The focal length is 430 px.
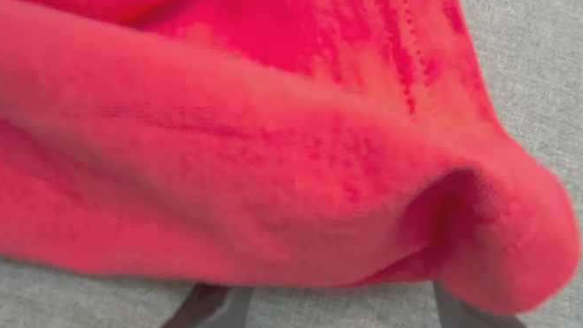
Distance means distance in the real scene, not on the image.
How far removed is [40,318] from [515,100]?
5.44 inches

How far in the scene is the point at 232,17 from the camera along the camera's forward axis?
116 millimetres

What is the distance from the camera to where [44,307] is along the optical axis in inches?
3.73

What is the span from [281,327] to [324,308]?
11 mm

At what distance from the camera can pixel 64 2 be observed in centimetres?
10.7

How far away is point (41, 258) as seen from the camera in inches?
3.67

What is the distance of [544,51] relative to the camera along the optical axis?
141 millimetres

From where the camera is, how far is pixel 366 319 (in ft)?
0.321

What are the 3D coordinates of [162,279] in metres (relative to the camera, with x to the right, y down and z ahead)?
(-0.029, 0.026, 0.098)

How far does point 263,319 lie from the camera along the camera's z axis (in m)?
0.096

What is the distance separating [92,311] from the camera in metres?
0.095

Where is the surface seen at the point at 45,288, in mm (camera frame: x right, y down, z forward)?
(-54, 28, 96)

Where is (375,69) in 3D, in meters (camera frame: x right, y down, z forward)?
(0.019, -0.021, 0.098)

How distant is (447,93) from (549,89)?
6.0 cm

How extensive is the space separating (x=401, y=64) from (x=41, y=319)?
0.316 ft

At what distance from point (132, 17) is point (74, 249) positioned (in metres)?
0.060

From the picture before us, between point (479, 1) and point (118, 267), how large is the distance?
0.138 m

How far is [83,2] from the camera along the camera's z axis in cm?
10.9
